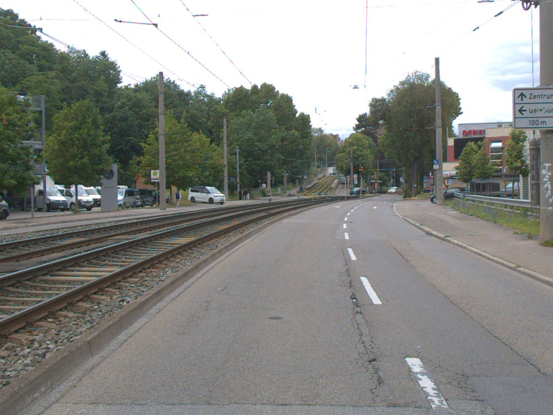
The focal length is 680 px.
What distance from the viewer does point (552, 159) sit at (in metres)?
25.1

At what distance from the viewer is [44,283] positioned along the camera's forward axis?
11526 millimetres

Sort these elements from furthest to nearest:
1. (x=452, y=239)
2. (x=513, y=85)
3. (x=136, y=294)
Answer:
(x=452, y=239)
(x=513, y=85)
(x=136, y=294)

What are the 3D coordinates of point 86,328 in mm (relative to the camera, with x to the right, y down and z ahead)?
(-1971, 1192, 7176)

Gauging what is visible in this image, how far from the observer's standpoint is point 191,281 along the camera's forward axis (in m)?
11.1

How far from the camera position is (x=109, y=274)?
1237 centimetres

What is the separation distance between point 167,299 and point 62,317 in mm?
1508

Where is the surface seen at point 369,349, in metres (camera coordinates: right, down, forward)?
(0.92, 1.35, 6.77)

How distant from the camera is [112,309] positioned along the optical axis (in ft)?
27.7

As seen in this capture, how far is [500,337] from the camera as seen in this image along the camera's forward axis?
736 centimetres

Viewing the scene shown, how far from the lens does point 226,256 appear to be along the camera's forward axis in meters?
15.1

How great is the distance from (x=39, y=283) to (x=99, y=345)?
5.60 m

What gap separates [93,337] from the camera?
21.0 feet

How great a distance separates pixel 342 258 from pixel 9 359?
10115 millimetres

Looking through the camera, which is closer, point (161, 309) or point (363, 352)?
point (363, 352)

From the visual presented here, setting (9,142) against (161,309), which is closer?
(161,309)

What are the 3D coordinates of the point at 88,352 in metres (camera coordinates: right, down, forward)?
(-1.66, 1.22, 6.13)

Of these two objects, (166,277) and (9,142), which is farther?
(9,142)

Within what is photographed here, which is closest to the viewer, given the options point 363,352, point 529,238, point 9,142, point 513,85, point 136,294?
point 363,352

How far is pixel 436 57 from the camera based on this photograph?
53.2m

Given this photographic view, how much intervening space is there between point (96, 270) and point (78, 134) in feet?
127

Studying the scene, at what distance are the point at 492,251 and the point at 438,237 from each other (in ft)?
20.6

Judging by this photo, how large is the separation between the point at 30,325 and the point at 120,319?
46.9 inches
